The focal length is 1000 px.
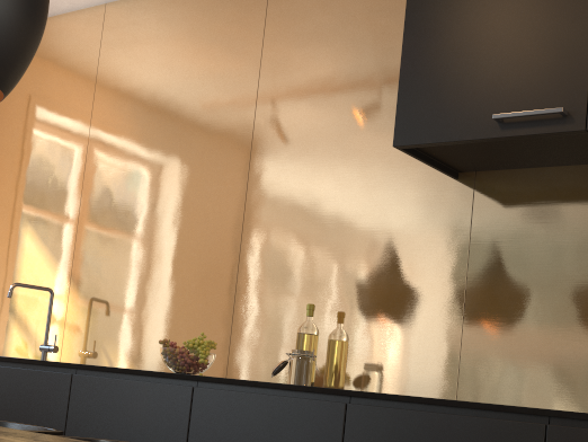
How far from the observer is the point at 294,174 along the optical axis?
169 inches

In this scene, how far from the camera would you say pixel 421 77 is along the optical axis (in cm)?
346

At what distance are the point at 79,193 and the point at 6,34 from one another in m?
3.08

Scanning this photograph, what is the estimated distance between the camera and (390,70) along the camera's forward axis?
412 centimetres

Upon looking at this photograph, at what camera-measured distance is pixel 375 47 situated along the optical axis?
165 inches

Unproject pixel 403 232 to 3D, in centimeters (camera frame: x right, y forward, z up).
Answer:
(42, 392, -5)

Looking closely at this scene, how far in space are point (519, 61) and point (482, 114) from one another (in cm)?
20

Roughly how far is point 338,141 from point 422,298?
79cm

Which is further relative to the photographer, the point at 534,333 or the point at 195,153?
the point at 195,153

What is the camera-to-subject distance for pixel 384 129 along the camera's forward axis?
4073 mm

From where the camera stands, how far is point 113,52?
16.8 ft

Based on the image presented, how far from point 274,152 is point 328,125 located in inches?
11.2

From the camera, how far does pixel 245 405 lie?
3310 mm

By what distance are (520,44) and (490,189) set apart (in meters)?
0.65

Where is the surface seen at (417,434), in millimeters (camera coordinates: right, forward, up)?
(361, 2935, -627)

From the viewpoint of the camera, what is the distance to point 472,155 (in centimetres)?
358

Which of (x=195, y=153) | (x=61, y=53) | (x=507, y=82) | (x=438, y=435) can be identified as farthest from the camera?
(x=61, y=53)

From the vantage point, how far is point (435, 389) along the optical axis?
371 centimetres

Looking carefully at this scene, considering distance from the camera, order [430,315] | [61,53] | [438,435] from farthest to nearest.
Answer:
[61,53], [430,315], [438,435]

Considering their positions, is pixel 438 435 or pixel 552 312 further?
pixel 552 312

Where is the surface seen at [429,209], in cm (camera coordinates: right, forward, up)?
(51, 388, 4)

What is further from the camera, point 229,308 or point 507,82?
point 229,308

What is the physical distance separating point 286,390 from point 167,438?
1.71ft
